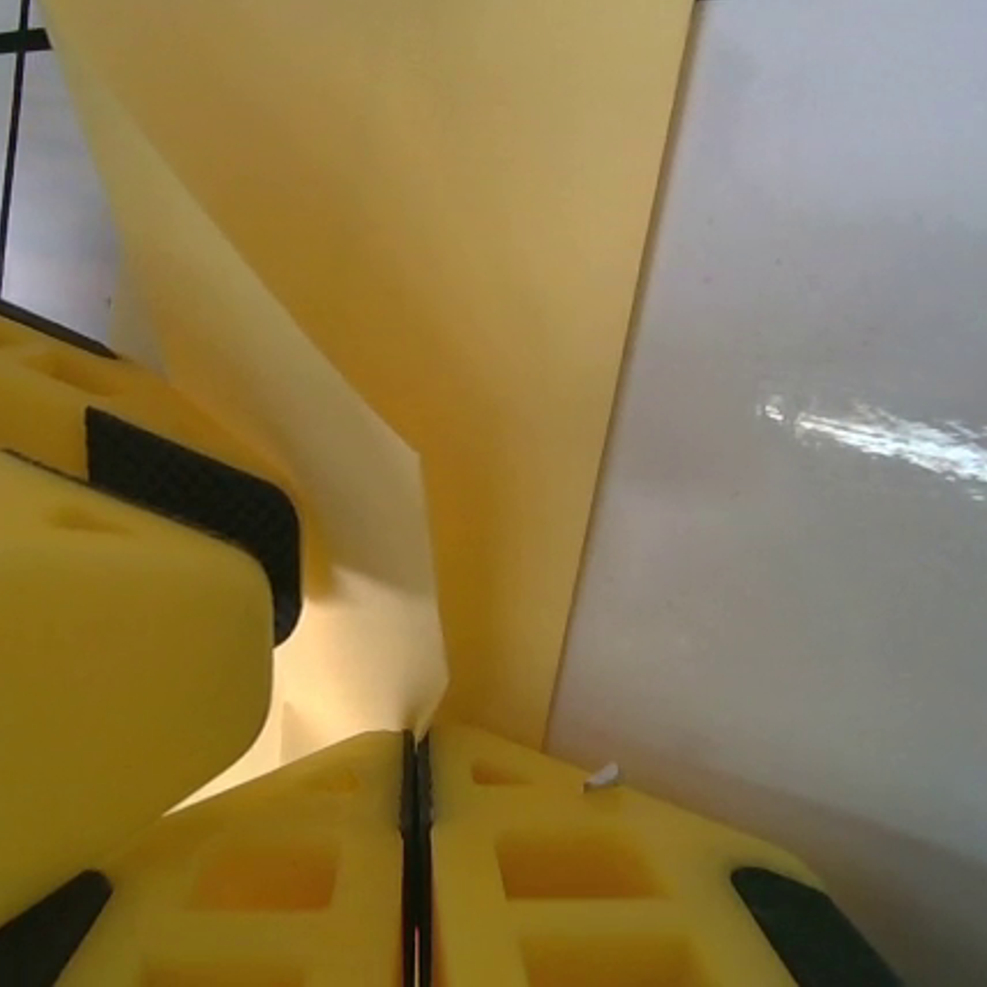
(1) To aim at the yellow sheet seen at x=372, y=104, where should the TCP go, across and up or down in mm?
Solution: I'd say 5 millimeters left and 61 millimeters up.
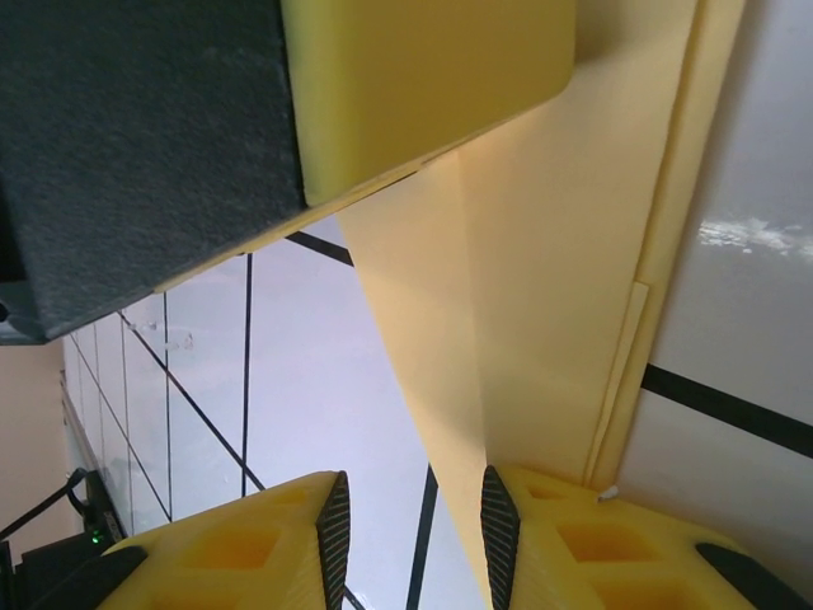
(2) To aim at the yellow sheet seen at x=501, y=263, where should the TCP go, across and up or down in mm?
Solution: I'd say 16 millimeters right and 38 millimeters up.
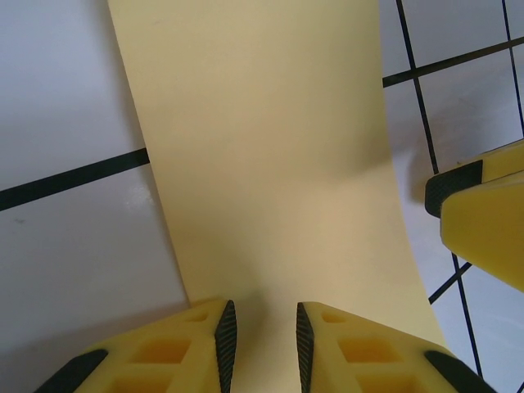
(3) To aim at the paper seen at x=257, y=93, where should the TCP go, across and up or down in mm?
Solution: I'd say 3 millimeters left and 57 millimeters up.
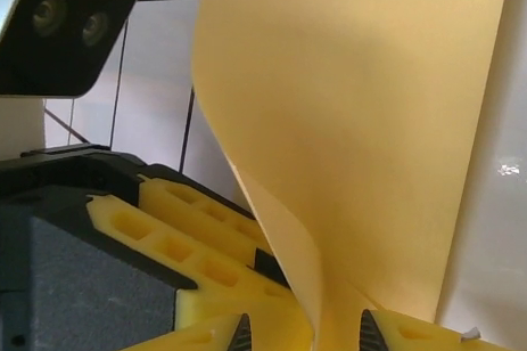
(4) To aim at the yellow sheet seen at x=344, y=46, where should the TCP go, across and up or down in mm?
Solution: I'd say 12 millimeters right and 46 millimeters up.
